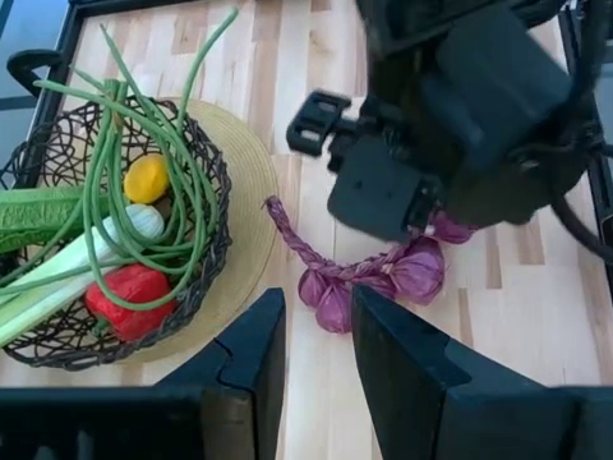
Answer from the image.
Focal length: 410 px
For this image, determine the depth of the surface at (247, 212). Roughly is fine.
I'd say 0.52 meters.

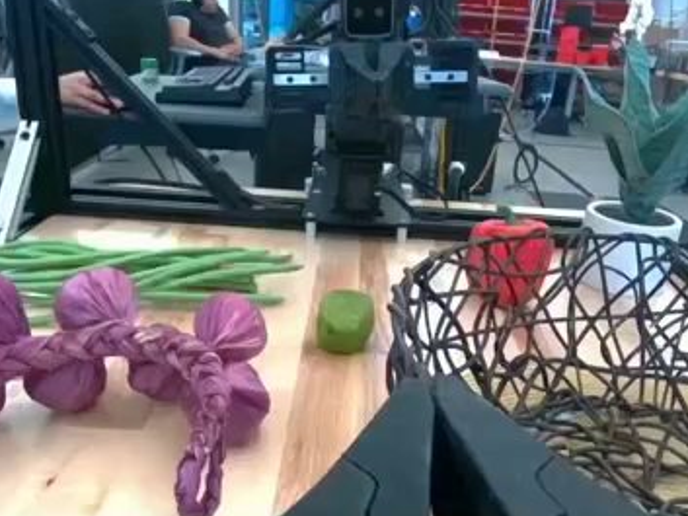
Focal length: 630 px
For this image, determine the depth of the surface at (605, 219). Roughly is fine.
I'd say 0.62 meters.

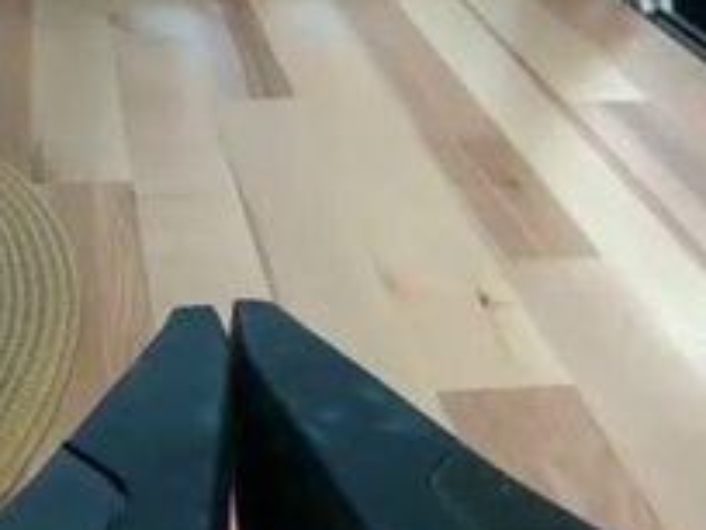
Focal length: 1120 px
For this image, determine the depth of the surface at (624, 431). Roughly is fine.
I'd say 0.37 meters.

